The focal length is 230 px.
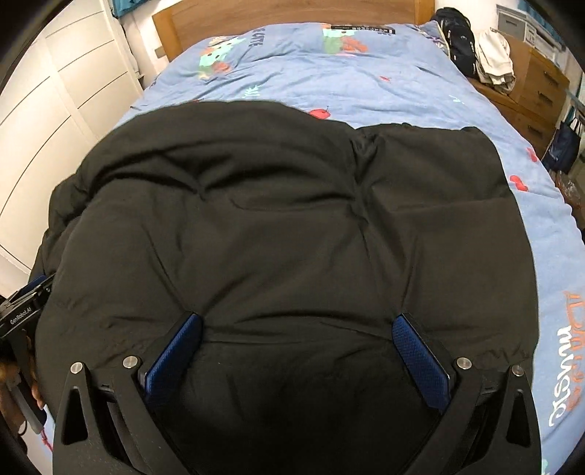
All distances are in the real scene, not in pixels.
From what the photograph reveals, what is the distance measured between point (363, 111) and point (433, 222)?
31.6cm

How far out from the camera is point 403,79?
1.377ft

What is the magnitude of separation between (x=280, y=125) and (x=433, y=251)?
0.391 feet

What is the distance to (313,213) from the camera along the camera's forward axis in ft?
0.417

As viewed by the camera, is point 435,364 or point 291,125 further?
point 291,125

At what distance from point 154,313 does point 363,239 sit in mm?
124

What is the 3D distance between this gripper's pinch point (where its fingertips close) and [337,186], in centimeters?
7.7

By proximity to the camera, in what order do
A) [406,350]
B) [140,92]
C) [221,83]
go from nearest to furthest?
[406,350] < [221,83] < [140,92]

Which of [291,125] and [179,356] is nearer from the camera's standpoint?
[179,356]

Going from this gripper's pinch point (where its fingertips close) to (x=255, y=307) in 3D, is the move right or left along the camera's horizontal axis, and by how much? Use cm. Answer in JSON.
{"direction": "left", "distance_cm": 2.2}

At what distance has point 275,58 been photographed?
0.603 m

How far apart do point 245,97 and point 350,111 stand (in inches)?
10.37

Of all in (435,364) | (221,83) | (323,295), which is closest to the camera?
(435,364)

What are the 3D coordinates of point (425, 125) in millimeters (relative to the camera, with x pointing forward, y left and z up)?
(306, -220, 214)

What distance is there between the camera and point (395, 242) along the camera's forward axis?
119mm

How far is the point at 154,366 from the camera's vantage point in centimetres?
5.8

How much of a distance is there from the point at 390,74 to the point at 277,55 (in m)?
0.462

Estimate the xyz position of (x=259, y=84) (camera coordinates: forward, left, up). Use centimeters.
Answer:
(46.9, 10.4, 42.9)

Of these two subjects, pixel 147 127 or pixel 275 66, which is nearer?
pixel 147 127

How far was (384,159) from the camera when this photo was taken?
13.7 cm

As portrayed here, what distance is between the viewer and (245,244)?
0.378 feet

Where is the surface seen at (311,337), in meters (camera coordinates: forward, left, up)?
(0.101, -0.006, -0.042)

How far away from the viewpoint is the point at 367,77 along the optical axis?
42.9 centimetres

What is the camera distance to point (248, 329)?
10.2 centimetres

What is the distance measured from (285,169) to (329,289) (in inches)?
2.86

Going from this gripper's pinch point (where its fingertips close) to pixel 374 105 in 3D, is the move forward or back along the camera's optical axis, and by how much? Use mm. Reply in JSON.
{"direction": "forward", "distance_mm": 216}

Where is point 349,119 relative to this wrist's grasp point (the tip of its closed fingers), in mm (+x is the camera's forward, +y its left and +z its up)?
(192, -82, 248)
